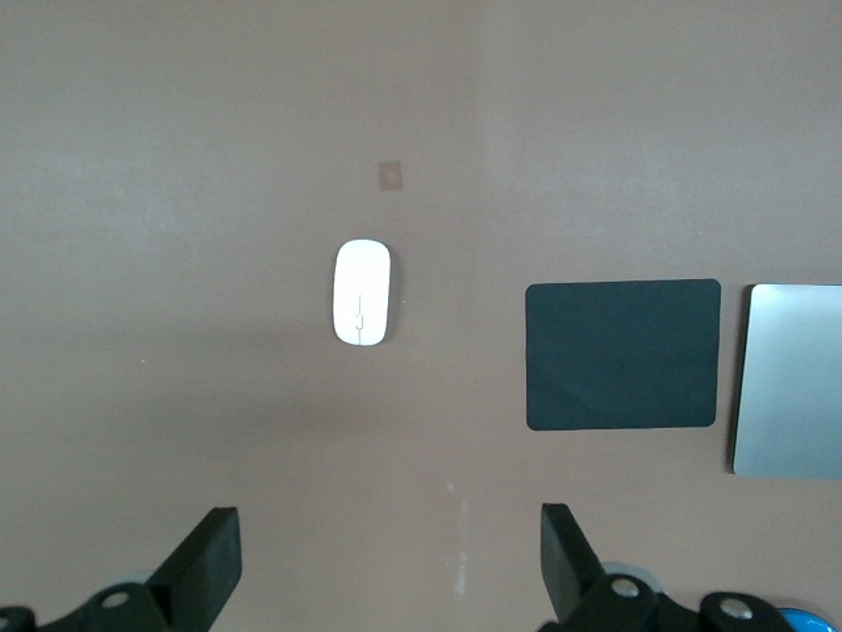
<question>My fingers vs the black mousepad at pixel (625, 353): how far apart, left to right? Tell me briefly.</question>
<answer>About 227 millimetres right.</answer>
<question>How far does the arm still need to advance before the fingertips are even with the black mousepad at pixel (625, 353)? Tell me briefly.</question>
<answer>Close to 388 millimetres.</answer>
